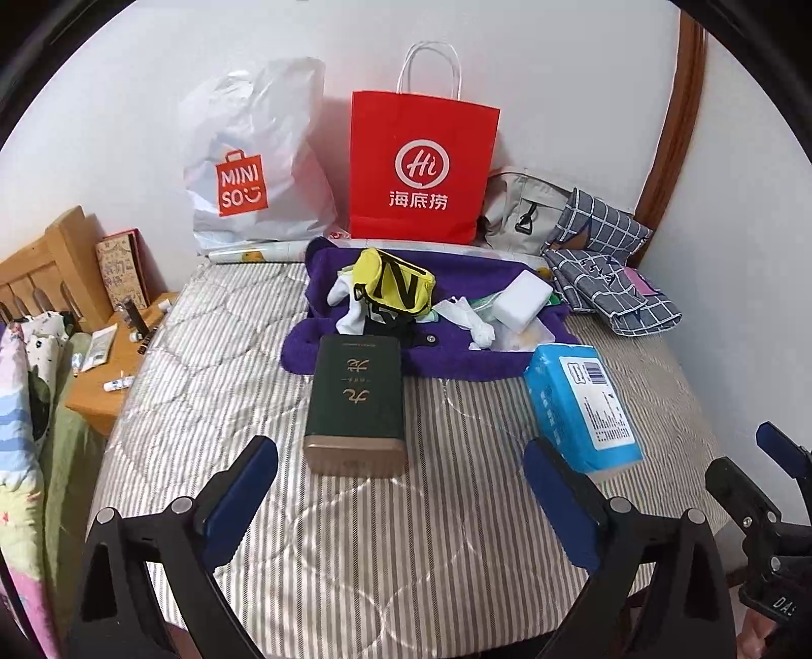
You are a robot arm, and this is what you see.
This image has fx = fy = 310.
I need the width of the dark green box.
7.7 cm
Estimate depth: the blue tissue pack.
27.0 cm
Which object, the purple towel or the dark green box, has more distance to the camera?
the purple towel
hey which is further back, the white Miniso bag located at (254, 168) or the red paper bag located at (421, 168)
the red paper bag
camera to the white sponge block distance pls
37.7 cm
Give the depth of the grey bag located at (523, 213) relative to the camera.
50.1 cm
